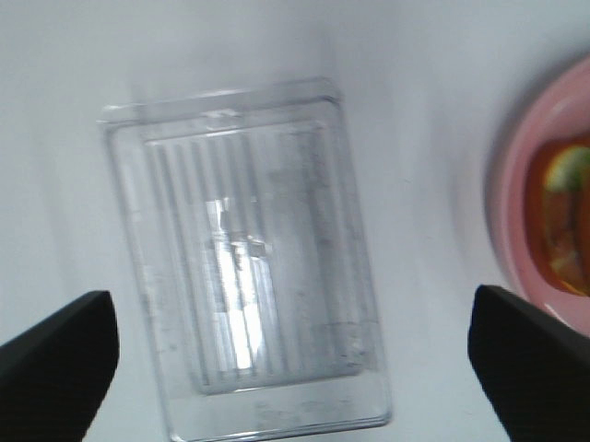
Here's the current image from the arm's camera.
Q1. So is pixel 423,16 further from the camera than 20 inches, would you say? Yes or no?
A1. no

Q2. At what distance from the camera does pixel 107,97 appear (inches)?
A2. 11.5 inches

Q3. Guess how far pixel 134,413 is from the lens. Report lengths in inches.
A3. 12.1 inches

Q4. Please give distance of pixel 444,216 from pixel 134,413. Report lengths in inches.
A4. 9.7 inches

